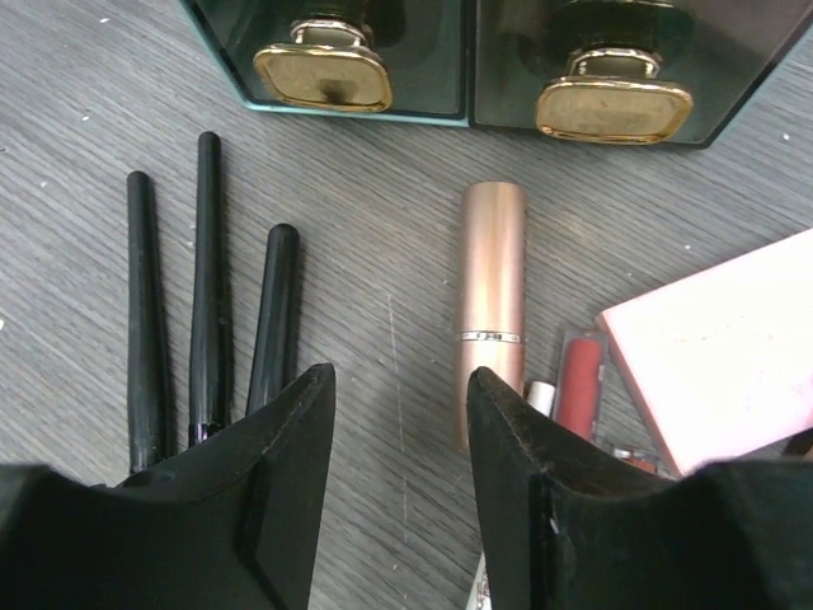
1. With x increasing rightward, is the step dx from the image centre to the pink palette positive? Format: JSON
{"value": "yes"}
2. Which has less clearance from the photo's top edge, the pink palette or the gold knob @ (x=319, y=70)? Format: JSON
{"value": "the gold knob"}
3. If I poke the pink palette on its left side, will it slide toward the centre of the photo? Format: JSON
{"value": "no"}
